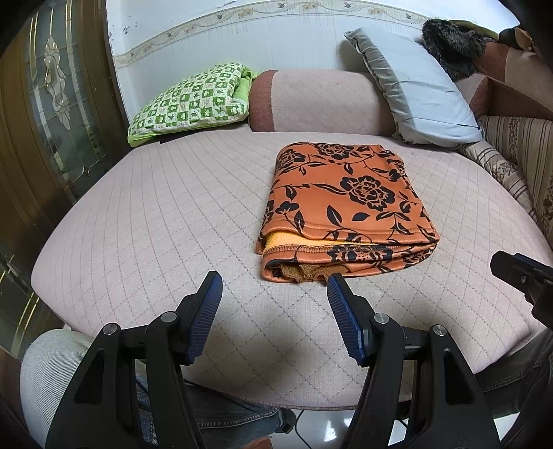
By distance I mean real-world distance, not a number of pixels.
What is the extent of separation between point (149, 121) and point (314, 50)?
29.63 inches

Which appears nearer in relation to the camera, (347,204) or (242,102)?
(347,204)

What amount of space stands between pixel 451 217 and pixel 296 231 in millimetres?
320

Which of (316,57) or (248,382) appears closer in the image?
(248,382)

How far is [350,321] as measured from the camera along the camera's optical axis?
7.8 cm

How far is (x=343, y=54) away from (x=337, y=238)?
0.924m

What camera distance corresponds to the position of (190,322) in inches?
2.91

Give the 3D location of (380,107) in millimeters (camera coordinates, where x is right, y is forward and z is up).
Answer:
(360, 580, 399)

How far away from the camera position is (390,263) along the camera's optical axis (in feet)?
0.787

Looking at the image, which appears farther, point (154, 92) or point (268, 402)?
point (154, 92)

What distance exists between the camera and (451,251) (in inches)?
9.63

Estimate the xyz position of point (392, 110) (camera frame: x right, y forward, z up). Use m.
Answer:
(0.371, 0.524, 0.359)

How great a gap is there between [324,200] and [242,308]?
0.541 feet

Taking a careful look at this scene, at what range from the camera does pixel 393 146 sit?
21.04 inches

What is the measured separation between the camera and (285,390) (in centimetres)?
15.6

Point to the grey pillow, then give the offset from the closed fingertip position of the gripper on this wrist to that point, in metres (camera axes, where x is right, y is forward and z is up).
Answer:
(414, 90), offset (0.433, 0.322, 0.450)

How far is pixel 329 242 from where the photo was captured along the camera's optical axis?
230mm

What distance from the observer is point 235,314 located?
216 mm

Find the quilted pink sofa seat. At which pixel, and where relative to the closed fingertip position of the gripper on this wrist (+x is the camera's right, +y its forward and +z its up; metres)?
(155, 214), offset (-0.228, 0.237, 0.055)
